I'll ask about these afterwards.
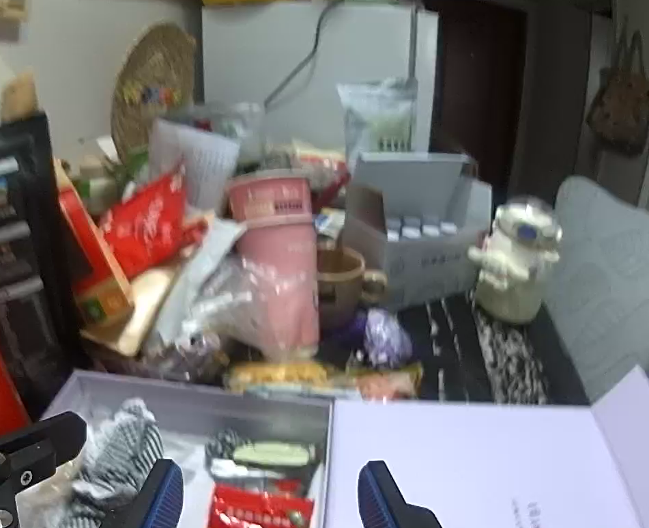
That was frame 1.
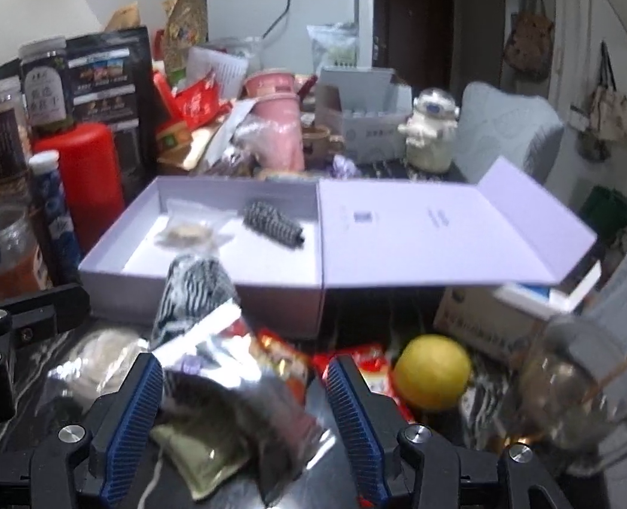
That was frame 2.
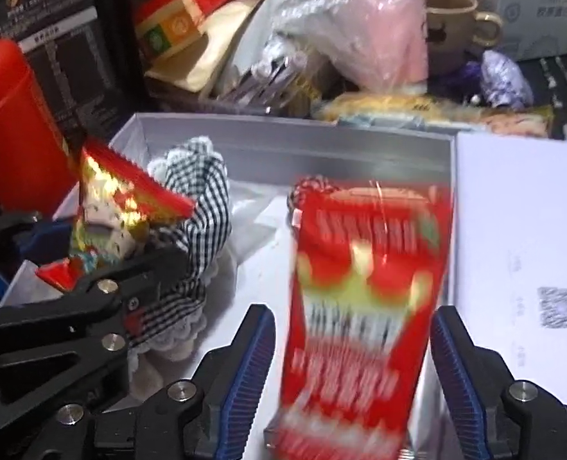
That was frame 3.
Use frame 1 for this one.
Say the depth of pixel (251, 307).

~337 mm.

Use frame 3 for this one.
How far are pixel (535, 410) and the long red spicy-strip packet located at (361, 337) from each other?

~58 mm.

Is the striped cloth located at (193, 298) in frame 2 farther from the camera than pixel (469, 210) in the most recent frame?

Yes.

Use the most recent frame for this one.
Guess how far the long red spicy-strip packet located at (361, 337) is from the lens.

~114 mm.

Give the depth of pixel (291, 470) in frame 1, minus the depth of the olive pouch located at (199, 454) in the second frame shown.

43 mm.

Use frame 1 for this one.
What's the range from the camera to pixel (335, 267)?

~506 mm.

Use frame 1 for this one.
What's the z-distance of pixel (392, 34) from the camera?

~801 mm.

